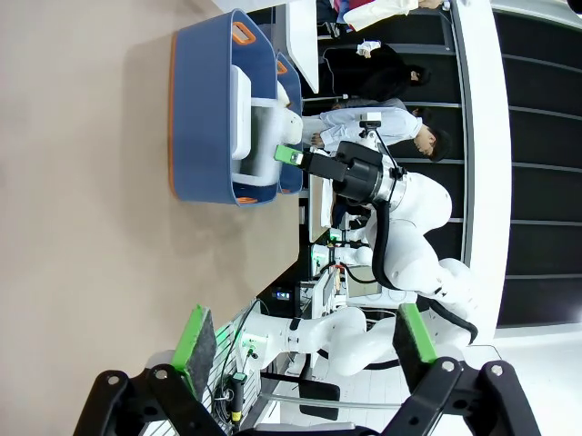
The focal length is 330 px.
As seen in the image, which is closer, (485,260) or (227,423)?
(227,423)

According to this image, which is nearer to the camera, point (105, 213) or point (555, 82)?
point (105, 213)

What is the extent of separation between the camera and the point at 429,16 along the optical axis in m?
4.353

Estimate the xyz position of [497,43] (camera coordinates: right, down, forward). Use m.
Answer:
(3.004, -2.881, 3.668)

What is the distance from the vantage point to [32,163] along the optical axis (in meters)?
0.208

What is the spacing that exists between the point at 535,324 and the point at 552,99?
11.048 ft

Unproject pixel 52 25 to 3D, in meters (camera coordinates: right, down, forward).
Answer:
(-0.227, -0.194, 0.195)

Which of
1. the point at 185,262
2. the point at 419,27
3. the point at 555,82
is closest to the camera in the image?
the point at 185,262

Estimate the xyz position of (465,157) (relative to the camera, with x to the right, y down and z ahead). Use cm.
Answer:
(245.4, -113.6, 429.2)

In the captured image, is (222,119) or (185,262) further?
(185,262)

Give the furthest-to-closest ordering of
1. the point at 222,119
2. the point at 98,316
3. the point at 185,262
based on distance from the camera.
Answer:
the point at 185,262, the point at 222,119, the point at 98,316

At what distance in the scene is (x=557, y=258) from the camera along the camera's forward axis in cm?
375.2

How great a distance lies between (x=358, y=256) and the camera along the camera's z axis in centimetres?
219.4

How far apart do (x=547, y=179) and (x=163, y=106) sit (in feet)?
16.486

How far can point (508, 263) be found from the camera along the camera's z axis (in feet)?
13.216

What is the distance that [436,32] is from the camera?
14.331 ft

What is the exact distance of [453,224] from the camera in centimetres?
444.9

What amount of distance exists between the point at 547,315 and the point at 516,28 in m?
4.407

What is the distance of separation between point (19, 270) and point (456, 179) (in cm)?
499.2

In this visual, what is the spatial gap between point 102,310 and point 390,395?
3.468 m

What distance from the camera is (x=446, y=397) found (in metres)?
0.085

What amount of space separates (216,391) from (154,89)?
793 millimetres

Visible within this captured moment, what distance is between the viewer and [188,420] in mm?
80
